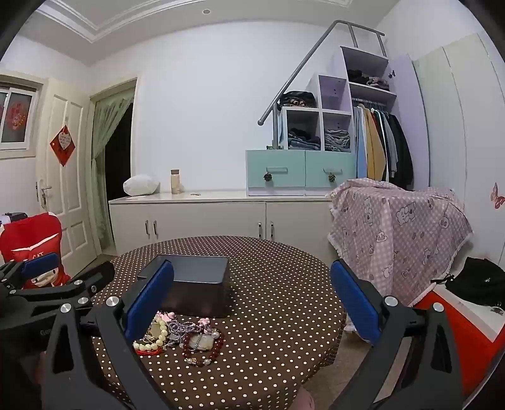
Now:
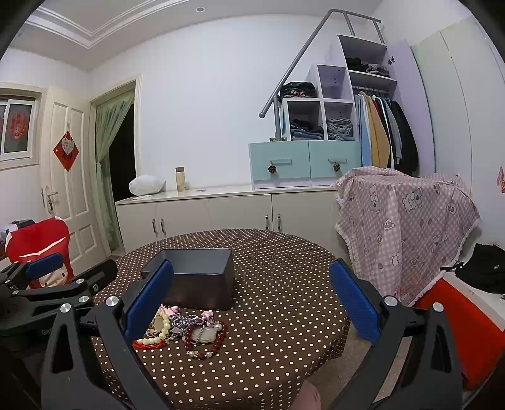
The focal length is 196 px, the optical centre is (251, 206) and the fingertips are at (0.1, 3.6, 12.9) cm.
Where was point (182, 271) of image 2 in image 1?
[178, 278]
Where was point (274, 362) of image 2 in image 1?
[271, 370]
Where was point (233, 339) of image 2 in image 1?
[231, 347]
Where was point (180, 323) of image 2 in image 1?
[177, 330]
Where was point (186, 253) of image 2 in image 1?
[183, 259]
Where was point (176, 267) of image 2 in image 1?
[176, 270]
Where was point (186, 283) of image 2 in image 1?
[182, 289]
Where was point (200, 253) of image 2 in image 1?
[197, 259]
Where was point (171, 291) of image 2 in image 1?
[168, 298]
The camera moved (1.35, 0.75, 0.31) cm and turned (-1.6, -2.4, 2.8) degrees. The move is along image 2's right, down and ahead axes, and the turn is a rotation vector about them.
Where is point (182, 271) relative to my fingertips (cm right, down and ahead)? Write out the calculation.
Same point in image 1: (178, 278)
Lens distortion: too large to triangulate
Estimated depth ~ 26.0 cm
Right of the camera ~ -10.1 cm
Down from the camera ~ 9.5 cm
Offset = (right, down, depth) - fingertips = (-10.1, 9.5, 26.0) - (0.1, 3.6, 12.9) = (-10.2, 5.9, 13.1) cm
Is that point where the fingertips would close? no
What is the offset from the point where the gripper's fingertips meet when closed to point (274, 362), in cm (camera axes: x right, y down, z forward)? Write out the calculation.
Same point in image 1: (271, 370)
Lens distortion: too large to triangulate
Estimated depth ~ 16.5 cm
Right of the camera ~ 2.5 cm
Down from the camera ~ 17.4 cm
Offset = (right, down, depth) - fingertips = (2.5, 17.4, 16.5) - (0.1, 3.6, 12.9) = (2.4, 13.8, 3.6) cm
Is that point where the fingertips would close? no
